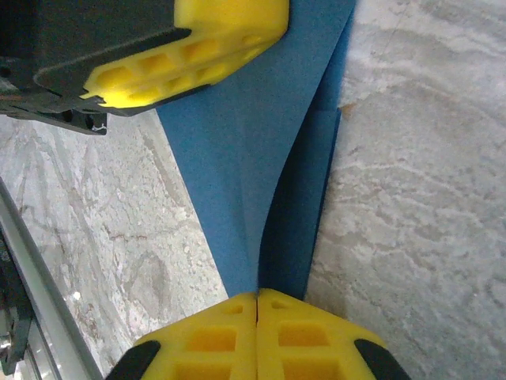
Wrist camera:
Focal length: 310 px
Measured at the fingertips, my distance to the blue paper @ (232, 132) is 6.1 cm.
